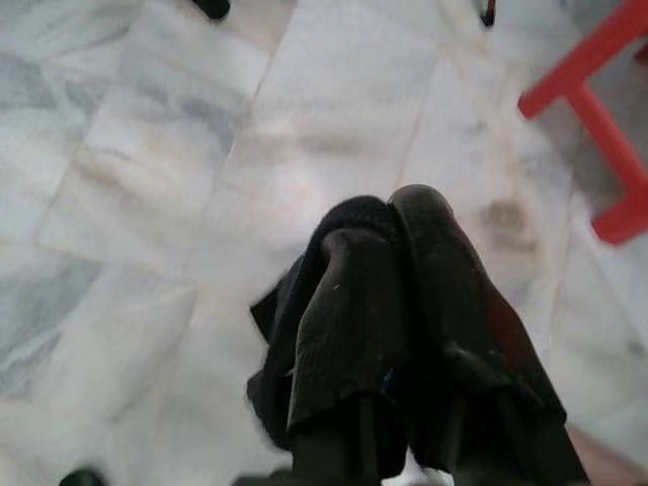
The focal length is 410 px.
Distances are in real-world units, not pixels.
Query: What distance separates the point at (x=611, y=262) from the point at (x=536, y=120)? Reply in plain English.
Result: The distance separating the point at (x=611, y=262) and the point at (x=536, y=120) is roughly 31.2 centimetres.
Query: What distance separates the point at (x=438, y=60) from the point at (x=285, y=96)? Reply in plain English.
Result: The distance separating the point at (x=438, y=60) and the point at (x=285, y=96) is roughly 33.3 centimetres.
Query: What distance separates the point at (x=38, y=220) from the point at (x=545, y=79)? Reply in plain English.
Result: The distance separating the point at (x=38, y=220) and the point at (x=545, y=79) is roughly 96.8 centimetres.
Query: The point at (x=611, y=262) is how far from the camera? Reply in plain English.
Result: The range from the camera to the point at (x=611, y=262) is 77.2 centimetres.
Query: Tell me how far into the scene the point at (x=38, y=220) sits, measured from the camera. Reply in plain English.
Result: Looking through the camera, the point at (x=38, y=220) is about 72.8 centimetres away.
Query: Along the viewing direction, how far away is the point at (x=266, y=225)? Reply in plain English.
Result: The estimated depth of the point at (x=266, y=225) from the camera is 73.4 centimetres.
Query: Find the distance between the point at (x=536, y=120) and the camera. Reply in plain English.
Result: The point at (x=536, y=120) appears at a camera distance of 83.2 centimetres.
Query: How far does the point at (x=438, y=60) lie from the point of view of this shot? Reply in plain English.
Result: From the viewpoint of this photo, the point at (x=438, y=60) is 85.5 centimetres away.
